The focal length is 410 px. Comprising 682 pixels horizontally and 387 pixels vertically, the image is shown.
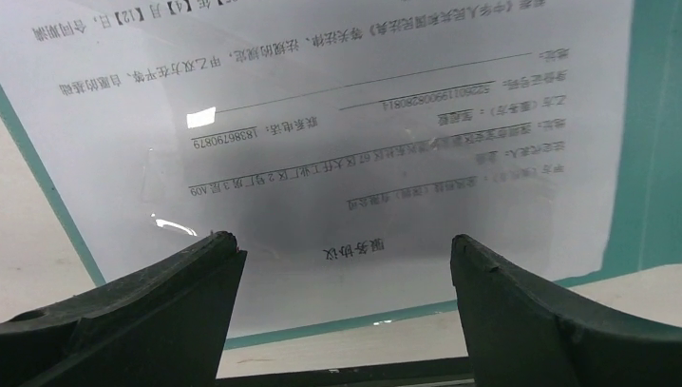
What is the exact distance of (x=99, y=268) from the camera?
0.564ft

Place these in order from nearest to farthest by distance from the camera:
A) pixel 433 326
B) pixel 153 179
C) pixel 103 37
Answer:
1. pixel 103 37
2. pixel 153 179
3. pixel 433 326

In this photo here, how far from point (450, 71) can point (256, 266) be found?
0.355ft

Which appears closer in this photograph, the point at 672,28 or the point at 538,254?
the point at 672,28

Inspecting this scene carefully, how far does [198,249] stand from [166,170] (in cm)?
4.7

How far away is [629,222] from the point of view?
170 mm

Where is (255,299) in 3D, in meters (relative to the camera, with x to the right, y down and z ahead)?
(-0.037, 0.046, 0.181)

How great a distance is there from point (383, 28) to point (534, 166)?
79 millimetres

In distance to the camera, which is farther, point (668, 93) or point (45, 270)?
point (45, 270)

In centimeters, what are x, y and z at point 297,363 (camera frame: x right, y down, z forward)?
(-2.1, 8.2, 19.9)

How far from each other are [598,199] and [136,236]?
189mm

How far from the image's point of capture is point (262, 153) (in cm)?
15.2

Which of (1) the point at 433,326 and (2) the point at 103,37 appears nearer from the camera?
(2) the point at 103,37

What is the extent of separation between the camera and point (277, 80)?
14.2 centimetres

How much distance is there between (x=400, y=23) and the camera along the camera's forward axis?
135 mm

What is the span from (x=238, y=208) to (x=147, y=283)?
6.8 cm

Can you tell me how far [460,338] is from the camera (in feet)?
0.644

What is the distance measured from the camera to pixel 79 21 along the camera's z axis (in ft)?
0.434

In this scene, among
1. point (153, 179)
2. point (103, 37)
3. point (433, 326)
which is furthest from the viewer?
point (433, 326)

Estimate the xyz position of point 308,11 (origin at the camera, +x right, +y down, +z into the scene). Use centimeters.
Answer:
(-1.0, -5.8, 13.3)

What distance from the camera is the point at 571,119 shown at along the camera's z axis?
0.493 feet

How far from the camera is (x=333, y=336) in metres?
0.192
